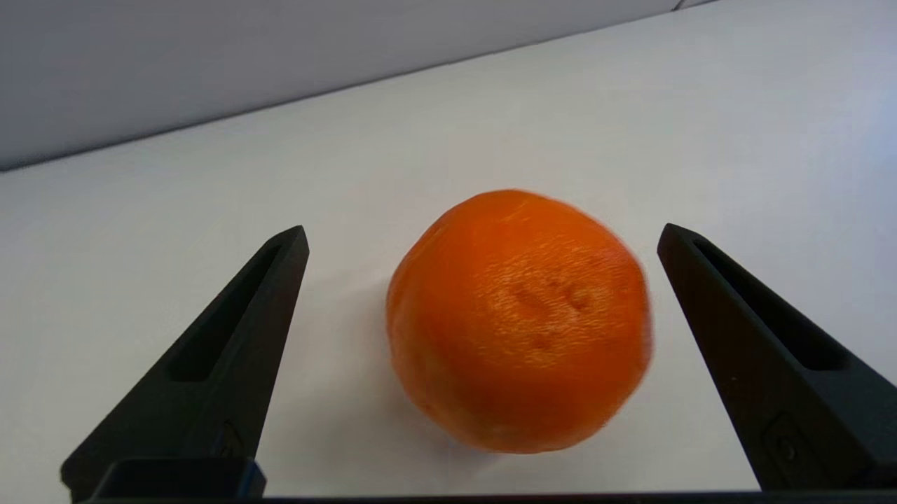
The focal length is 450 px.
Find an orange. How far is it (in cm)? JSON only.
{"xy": [518, 319], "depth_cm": 10.4}
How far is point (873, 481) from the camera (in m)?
0.062
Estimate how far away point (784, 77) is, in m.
0.291
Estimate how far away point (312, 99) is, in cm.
19.7
